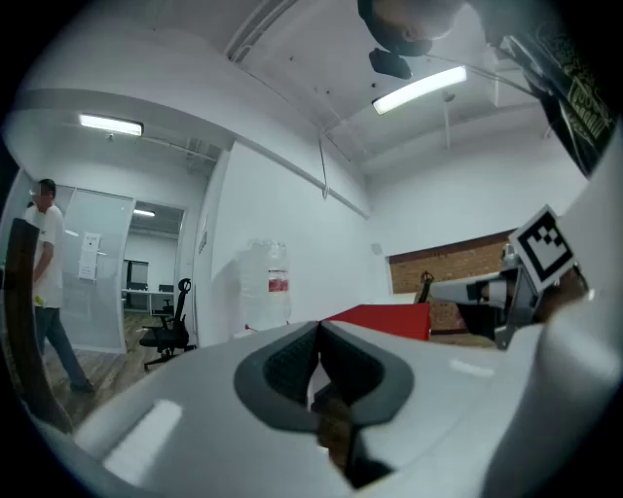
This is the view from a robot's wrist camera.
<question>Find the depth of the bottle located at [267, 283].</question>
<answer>23.6 inches.</answer>
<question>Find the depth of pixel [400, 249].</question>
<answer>79.8 inches.</answer>
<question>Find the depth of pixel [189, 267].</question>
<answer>70.0 inches.</answer>
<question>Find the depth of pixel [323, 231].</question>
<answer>54.6 inches.</answer>
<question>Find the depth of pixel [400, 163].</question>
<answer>81.9 inches.</answer>
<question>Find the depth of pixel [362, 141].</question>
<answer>72.1 inches.</answer>
